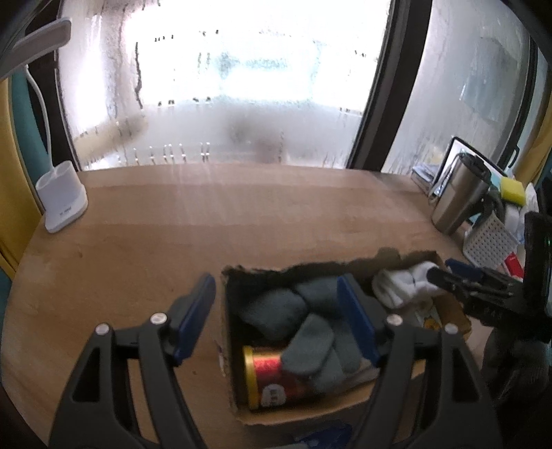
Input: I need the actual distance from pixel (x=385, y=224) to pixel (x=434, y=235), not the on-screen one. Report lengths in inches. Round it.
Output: about 5 in
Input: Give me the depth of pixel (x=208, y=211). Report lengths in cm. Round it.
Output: about 30 cm
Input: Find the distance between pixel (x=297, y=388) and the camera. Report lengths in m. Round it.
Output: about 0.12 m
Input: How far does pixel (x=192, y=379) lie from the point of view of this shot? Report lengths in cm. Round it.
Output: about 15 cm
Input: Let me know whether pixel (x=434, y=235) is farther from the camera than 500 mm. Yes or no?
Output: no
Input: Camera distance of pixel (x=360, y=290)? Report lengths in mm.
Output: about 96 mm
